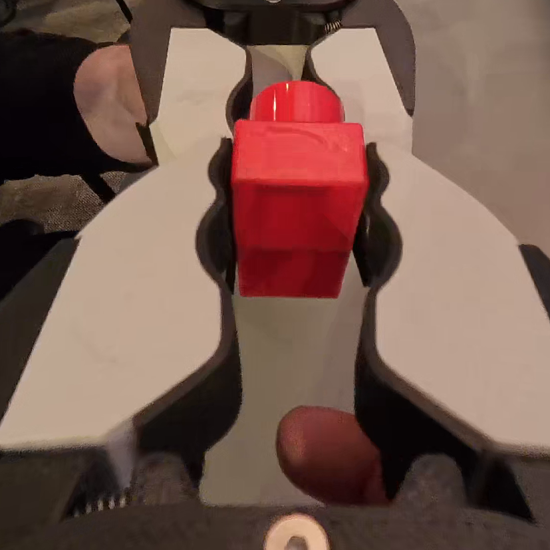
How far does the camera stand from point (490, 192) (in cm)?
30.4

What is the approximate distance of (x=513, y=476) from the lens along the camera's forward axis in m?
0.066

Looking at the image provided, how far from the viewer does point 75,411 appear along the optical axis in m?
0.072

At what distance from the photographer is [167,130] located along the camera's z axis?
15.4cm

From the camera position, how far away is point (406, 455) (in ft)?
0.262

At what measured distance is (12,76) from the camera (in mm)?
335

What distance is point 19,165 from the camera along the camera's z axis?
371 millimetres
